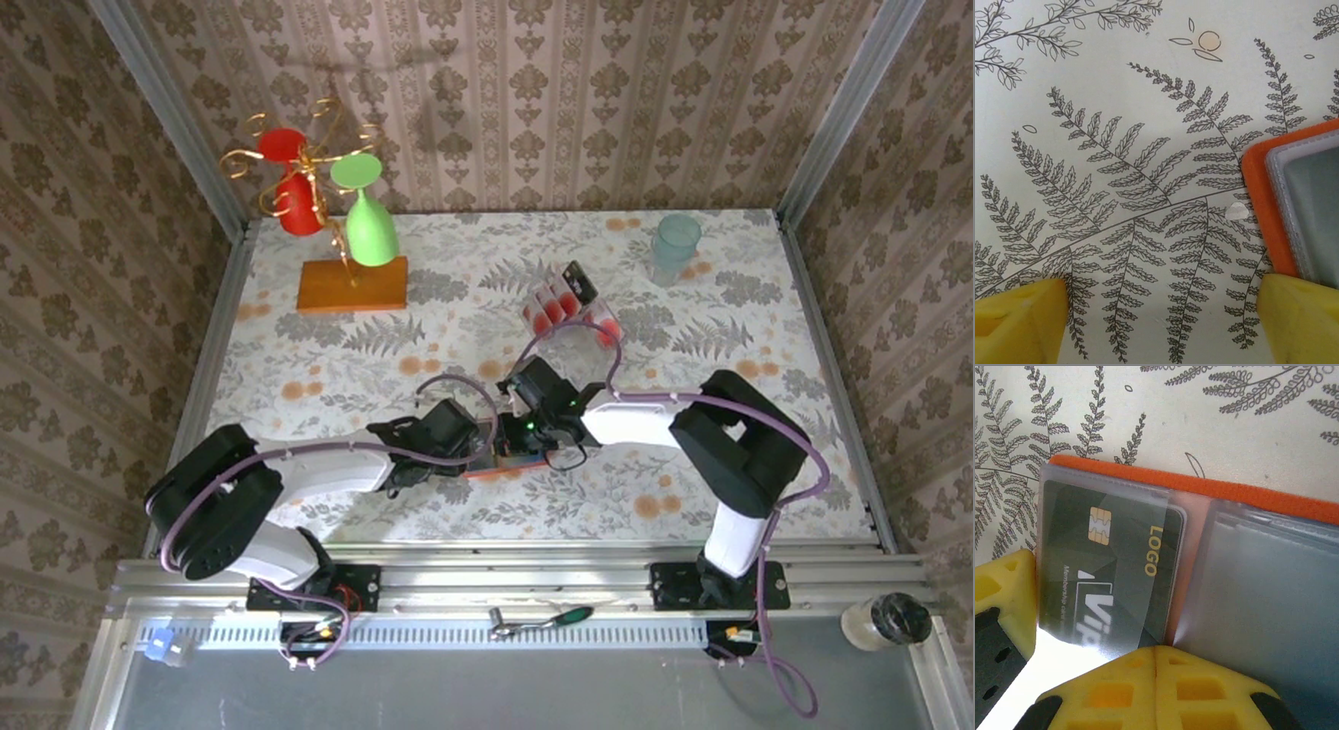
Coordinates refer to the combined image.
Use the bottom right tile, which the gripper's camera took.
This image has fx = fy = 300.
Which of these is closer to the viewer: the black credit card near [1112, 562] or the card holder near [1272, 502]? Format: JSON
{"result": "card holder"}
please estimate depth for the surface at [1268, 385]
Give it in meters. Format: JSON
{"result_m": 0.072}
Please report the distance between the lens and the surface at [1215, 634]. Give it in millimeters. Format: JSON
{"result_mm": 85}
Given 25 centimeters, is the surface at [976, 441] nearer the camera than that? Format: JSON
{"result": true}
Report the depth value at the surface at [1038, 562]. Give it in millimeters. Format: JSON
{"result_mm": 116}
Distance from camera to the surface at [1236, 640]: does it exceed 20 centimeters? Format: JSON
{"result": false}
